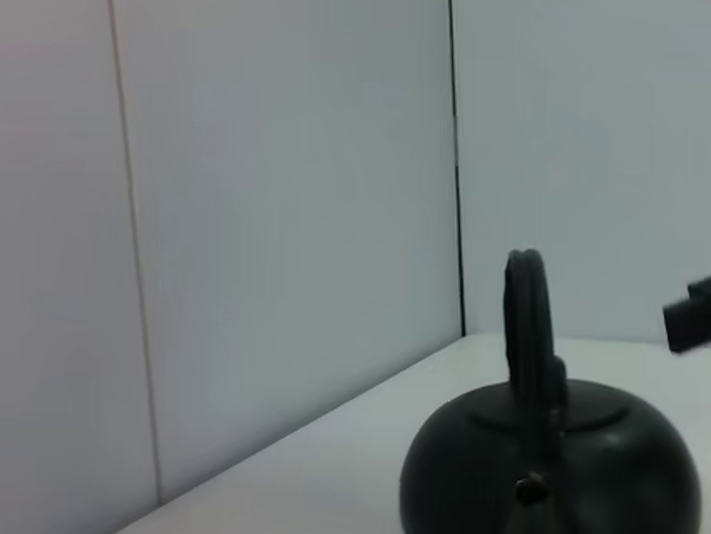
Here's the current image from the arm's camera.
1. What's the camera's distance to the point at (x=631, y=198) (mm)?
868 millimeters, roughly.
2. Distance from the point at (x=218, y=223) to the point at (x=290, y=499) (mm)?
approx 180 millimeters
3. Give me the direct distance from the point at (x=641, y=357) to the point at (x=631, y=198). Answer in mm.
138 millimeters
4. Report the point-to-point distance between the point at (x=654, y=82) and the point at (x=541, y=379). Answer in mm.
Roughly 485 millimeters.
